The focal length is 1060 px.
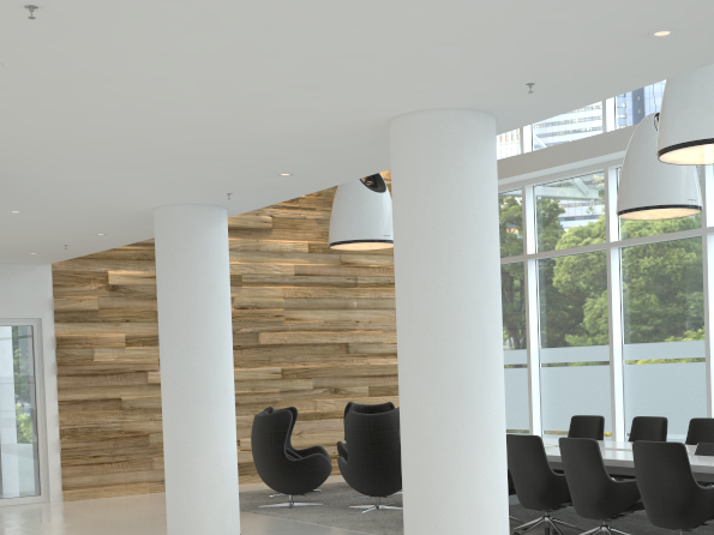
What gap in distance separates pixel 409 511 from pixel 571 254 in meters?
9.50

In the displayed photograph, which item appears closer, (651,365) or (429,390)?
(429,390)

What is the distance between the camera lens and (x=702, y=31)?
508 cm

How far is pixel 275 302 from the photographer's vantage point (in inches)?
617

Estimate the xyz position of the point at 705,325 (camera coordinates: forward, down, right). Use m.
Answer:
(13.16, 0.72, 4.36)

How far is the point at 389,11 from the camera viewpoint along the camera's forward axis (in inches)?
185

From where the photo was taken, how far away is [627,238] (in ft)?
47.6

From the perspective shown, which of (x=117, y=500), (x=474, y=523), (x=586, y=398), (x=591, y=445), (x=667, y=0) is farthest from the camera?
(x=586, y=398)

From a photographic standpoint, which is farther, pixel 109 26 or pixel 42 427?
pixel 42 427

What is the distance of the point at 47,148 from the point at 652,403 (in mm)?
9400

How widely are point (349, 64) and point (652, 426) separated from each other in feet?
22.8

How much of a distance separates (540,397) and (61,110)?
10.8 meters

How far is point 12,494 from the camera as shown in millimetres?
13653

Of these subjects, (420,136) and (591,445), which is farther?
(591,445)

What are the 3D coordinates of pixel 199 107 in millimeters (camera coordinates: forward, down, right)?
(6241, -895, -886)

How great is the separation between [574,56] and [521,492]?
15.5 ft

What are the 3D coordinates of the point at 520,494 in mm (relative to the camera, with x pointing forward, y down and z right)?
(9093, 1979, 1426)

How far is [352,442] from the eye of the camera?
11485 mm

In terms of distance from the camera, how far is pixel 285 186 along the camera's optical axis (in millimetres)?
8887

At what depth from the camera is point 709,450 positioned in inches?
354

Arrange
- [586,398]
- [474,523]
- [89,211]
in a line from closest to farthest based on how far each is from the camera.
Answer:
[474,523] → [89,211] → [586,398]

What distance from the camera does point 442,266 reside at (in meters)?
6.32

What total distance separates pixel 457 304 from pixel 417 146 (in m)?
0.96
